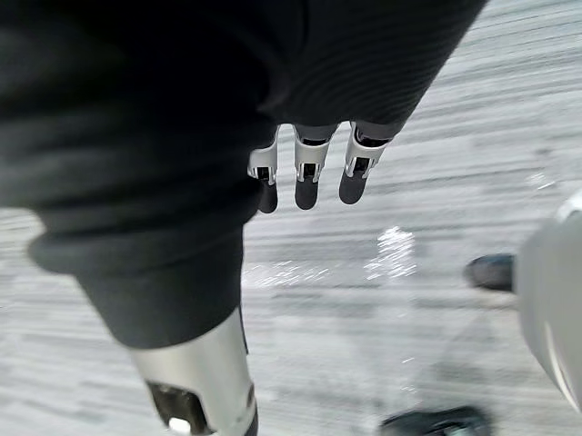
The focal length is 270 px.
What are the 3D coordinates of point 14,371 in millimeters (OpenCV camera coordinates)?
(-881, 465, 871)

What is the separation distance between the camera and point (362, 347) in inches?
22.40

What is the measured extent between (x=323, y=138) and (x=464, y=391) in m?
0.600

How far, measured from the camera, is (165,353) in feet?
0.207

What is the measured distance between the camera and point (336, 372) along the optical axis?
1.887 ft

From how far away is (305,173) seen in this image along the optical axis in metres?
0.172

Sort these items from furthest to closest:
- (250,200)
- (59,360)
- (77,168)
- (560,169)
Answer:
(59,360), (560,169), (250,200), (77,168)

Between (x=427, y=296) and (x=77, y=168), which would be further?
(x=427, y=296)

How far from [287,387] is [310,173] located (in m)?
0.571

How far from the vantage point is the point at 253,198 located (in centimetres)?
6.8

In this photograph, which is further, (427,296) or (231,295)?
(427,296)

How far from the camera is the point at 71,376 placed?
0.805m

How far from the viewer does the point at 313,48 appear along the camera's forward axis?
59 mm

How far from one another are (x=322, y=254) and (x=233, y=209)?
57.4 cm

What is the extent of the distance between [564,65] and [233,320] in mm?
852

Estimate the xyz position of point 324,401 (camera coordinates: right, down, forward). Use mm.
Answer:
(82, 360, 573)

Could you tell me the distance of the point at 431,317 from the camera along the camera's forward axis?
21.32 inches

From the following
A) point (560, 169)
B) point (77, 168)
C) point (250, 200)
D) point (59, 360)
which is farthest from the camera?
point (59, 360)

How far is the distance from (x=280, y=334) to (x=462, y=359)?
1.178 feet

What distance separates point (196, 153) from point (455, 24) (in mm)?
65

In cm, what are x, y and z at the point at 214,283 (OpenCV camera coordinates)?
(-1.7, 1.3, 6.5)

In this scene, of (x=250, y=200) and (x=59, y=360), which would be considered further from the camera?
(x=59, y=360)

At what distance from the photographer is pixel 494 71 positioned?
0.593m
